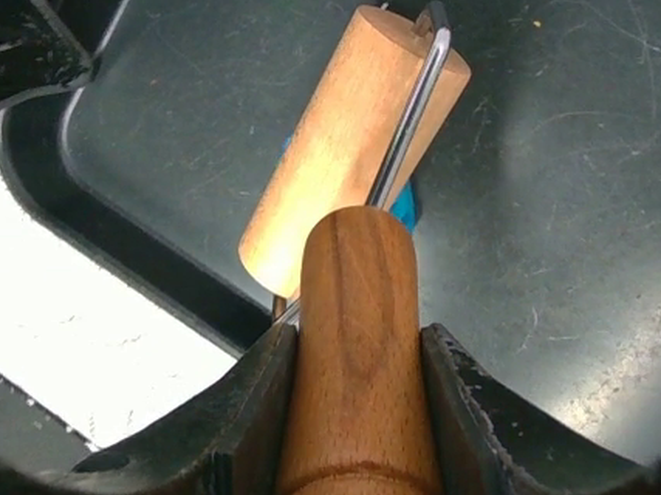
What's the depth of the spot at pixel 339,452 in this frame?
10.4 centimeters.
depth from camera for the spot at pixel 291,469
10.6 centimeters.
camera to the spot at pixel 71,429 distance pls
32.7 centimeters.
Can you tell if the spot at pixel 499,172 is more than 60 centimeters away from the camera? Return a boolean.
False
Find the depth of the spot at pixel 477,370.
11.0 centimeters.
